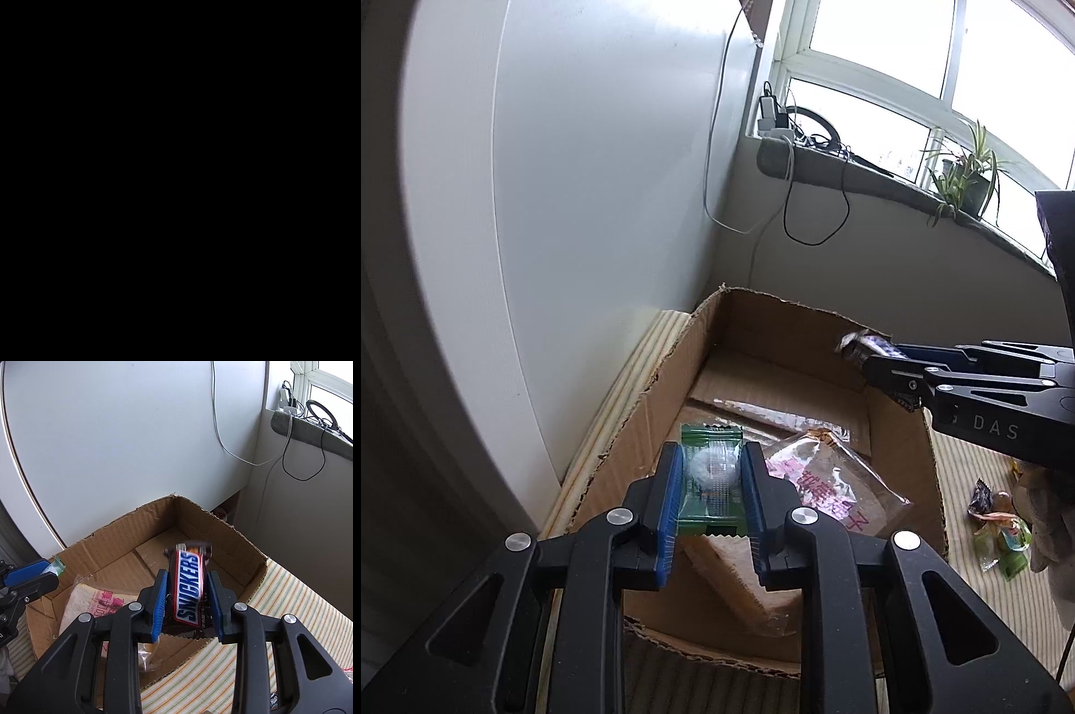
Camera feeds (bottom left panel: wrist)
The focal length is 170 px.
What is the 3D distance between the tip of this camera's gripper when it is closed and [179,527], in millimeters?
147

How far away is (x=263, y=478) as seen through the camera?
1.701 ft

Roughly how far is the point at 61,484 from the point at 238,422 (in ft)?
1.395

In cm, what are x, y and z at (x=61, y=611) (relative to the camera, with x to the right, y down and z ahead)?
(-16.2, 10.4, 17.7)

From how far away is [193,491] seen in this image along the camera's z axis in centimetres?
38.9

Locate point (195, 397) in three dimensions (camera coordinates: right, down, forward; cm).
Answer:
(3.0, -25.2, 22.3)

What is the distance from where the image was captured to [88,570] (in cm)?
21.2

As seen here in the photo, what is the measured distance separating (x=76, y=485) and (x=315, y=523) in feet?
2.161

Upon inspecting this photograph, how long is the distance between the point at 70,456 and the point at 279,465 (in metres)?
0.568

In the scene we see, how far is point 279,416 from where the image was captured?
338 mm

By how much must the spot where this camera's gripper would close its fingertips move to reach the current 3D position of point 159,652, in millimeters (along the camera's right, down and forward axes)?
(-29, 95, 22)

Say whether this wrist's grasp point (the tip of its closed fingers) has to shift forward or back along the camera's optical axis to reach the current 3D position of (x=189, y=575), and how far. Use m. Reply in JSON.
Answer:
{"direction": "back", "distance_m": 0.020}

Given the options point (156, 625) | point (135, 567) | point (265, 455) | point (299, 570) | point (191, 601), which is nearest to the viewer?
point (156, 625)

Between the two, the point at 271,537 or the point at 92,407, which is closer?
the point at 92,407

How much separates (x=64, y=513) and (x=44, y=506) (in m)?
0.034

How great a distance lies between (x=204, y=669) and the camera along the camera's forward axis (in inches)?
5.47

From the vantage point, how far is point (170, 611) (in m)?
0.094

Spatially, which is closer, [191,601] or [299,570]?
[191,601]

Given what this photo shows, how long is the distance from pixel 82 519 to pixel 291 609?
0.325 m

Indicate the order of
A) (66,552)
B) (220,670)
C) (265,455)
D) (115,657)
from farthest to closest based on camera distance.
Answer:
(265,455) > (66,552) > (220,670) > (115,657)

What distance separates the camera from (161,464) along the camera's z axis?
277 mm

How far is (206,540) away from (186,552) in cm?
11.1

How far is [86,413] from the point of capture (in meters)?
0.139

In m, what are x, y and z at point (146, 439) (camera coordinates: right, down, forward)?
(-0.048, -0.151, 0.225)

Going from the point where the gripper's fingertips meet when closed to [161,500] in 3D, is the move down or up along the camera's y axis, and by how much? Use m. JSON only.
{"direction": "up", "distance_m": 0.085}

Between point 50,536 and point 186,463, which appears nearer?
point 50,536

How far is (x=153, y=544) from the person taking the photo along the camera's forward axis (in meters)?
0.251
